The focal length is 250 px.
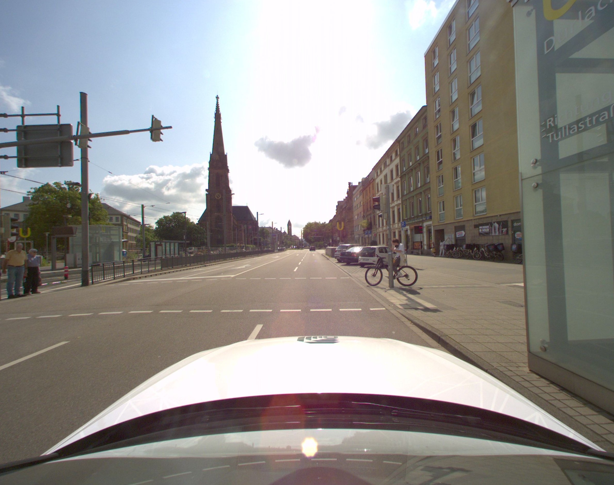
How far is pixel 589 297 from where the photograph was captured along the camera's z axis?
208 cm

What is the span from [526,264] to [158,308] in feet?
23.5

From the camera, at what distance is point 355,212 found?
74.6m

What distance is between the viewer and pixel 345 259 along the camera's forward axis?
774 inches

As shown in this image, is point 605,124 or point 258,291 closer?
point 605,124

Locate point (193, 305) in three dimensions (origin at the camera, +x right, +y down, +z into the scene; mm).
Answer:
(-2921, 1602, 6543)

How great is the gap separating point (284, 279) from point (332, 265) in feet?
30.2

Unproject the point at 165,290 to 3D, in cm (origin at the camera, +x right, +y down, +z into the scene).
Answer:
(-509, 171, 917)

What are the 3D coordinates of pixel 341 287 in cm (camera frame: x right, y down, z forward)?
(124, 158, 883)

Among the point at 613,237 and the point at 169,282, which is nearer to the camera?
the point at 613,237

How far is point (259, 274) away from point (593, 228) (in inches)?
495

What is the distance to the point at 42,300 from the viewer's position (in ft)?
28.0

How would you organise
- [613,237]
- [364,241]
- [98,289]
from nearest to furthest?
[613,237], [98,289], [364,241]

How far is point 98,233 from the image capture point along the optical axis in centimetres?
2599

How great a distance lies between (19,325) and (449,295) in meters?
10.2

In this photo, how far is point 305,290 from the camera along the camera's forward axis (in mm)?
8350

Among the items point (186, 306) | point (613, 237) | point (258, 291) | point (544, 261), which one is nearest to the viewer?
point (613, 237)

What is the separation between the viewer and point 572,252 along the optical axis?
7.26ft

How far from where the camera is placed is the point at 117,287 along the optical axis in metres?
11.1

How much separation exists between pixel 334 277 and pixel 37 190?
88630mm

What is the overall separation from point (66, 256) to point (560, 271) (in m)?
34.3

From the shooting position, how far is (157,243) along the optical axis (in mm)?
35150

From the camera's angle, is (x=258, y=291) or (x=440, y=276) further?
(x=440, y=276)
